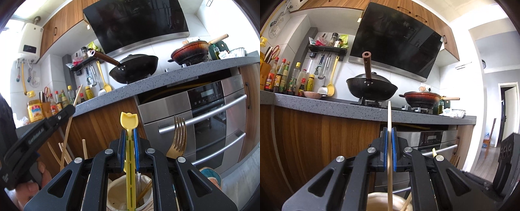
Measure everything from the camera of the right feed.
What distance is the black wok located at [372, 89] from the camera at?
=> Around 55.0 cm.
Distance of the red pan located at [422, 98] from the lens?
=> Around 72.3 cm.
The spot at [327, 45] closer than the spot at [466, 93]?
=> Yes.
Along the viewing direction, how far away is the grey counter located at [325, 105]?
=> Around 26.8 cm.
